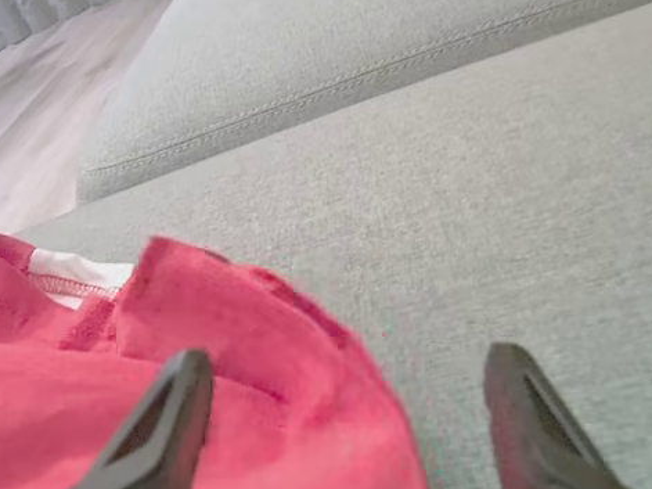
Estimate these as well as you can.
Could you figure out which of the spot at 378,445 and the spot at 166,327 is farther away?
The spot at 166,327 is deeper.
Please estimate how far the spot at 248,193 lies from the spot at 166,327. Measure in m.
About 0.129m apart.
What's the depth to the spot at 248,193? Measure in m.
0.300m from the camera.
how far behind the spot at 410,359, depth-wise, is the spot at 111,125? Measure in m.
By about 0.422m.
